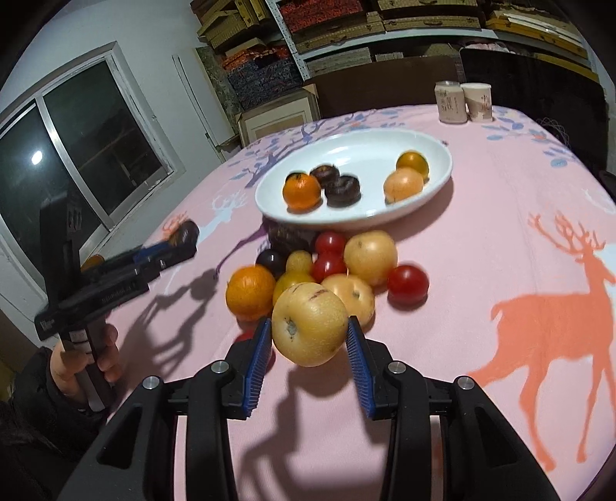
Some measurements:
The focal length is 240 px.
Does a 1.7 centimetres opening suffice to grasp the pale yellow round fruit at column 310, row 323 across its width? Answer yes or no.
no
